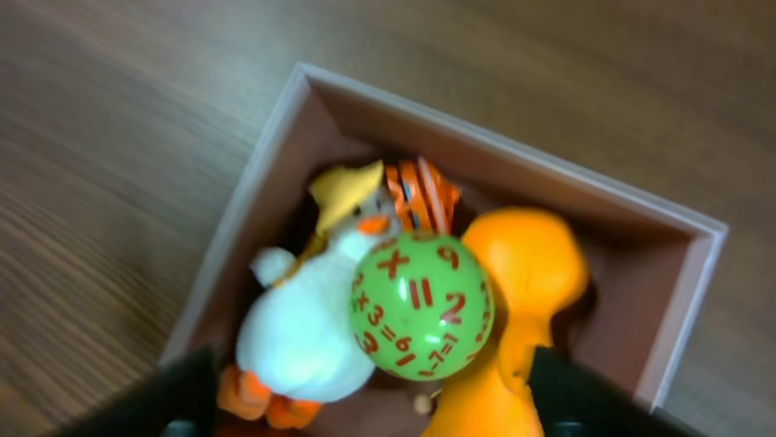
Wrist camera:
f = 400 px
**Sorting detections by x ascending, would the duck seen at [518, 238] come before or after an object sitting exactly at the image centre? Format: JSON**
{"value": "after"}

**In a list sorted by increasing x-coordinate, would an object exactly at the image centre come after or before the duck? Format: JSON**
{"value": "before"}

